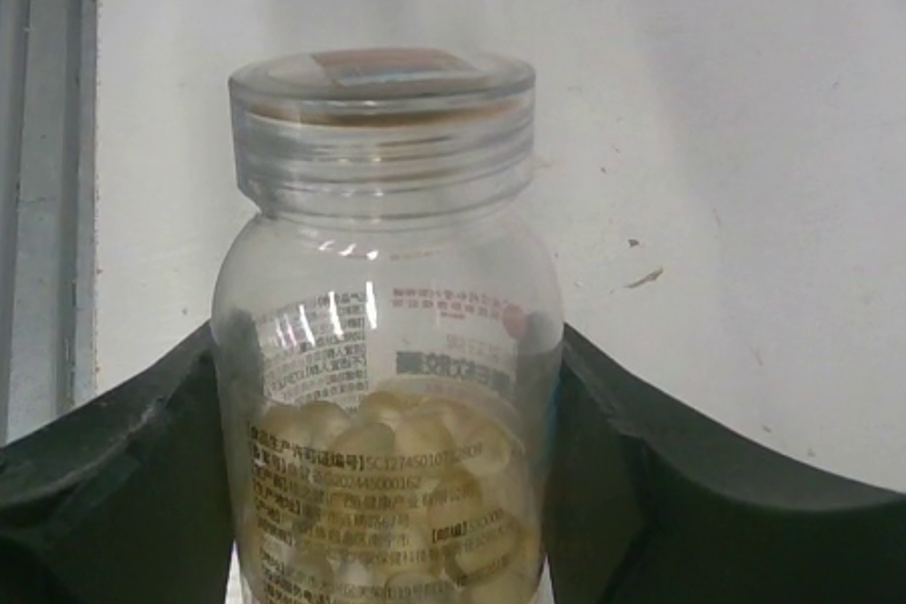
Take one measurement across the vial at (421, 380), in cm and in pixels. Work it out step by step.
True size ≈ 4.8 cm
Edge pixels: (220, 380), (556, 380)
Size in pixels = 556 − 220 = 336 px
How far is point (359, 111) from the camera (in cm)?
9.0
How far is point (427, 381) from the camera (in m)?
0.100
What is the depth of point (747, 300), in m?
0.308
